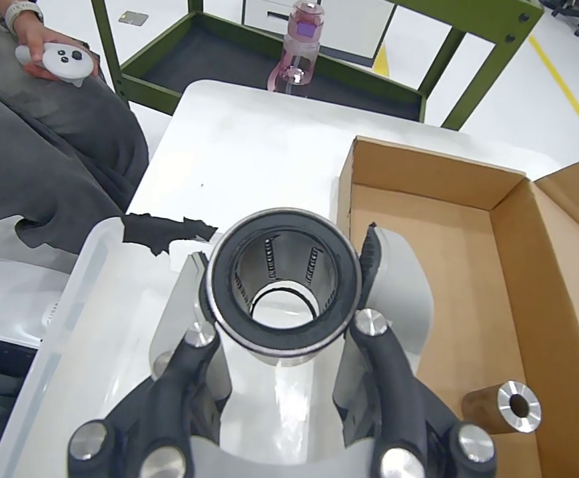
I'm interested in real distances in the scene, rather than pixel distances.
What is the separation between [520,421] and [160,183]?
1.370 feet

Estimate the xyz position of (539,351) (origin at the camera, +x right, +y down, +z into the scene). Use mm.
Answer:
(245, 110, 292)

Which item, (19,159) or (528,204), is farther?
(19,159)

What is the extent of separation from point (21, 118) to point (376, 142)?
0.537m

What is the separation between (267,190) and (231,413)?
243mm

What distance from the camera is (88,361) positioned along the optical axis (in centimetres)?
26.4

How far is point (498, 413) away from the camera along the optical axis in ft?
0.766

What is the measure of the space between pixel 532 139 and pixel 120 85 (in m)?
1.923

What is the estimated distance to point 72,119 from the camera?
531 mm

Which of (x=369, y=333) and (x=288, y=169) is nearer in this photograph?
(x=369, y=333)

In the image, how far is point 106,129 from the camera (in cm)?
56.9

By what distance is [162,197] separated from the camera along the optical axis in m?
0.365

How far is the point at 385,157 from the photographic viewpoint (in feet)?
1.208

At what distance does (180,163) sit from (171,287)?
0.165 meters

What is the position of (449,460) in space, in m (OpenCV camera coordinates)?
(0.034, 0.048, 0.064)

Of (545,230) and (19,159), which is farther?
(19,159)

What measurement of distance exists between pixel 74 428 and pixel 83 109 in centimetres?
50.5

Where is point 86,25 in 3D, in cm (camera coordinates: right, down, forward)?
(-101.2, -106.1, 157.7)

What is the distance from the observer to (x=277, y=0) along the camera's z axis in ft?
5.464

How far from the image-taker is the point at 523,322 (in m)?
0.319

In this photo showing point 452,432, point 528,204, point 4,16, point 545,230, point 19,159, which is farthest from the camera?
point 4,16

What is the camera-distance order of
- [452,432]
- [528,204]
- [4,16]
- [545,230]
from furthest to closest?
1. [4,16]
2. [528,204]
3. [545,230]
4. [452,432]

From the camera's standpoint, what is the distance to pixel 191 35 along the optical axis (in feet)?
2.885
